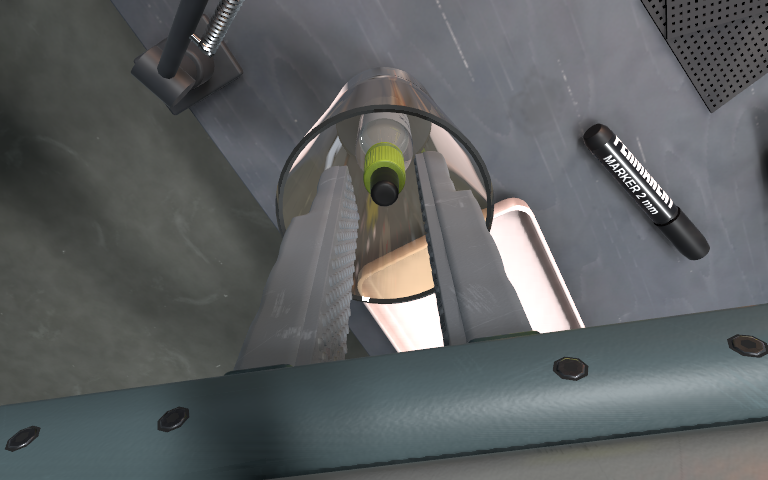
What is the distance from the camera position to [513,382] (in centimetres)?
7.0

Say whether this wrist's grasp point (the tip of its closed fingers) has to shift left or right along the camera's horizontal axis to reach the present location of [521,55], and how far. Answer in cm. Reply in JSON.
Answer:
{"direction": "right", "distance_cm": 7.7}

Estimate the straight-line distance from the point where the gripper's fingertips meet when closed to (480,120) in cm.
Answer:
12.0

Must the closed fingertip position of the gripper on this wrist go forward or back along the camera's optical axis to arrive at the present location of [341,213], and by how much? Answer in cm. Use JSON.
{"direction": "back", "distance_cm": 4.1}

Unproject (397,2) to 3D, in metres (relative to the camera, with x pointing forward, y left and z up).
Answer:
(0.270, -0.007, 0.128)

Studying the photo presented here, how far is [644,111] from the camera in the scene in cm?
29.8

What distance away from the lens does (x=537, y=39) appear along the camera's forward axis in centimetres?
27.9

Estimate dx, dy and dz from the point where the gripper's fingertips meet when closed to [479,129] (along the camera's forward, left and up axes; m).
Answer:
(0.095, -0.057, 0.044)

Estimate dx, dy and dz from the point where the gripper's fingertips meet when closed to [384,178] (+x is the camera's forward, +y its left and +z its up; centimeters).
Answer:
(-1.1, 0.1, 0.2)

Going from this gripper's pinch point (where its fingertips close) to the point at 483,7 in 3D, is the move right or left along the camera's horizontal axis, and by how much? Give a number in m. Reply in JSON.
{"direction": "right", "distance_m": 0.053}

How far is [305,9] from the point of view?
27.1cm

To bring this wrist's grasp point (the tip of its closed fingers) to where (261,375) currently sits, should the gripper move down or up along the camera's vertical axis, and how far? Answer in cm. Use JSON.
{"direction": "down", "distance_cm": 4.4}

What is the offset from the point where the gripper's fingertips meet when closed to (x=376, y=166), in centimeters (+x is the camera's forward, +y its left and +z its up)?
(0.0, 0.4, 0.8)

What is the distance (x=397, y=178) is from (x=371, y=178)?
0.011 meters

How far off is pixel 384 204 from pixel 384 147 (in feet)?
0.117

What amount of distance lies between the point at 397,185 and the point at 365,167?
0.022m

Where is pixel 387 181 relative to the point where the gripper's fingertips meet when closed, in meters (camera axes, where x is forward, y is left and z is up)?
(-0.013, -0.001, 0.001)

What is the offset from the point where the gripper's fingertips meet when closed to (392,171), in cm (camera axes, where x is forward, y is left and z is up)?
(-0.2, -0.3, 0.6)

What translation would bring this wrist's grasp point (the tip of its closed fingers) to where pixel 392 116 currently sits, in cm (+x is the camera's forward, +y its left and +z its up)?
(4.1, -0.3, 3.9)

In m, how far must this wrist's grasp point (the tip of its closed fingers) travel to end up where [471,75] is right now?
0.119
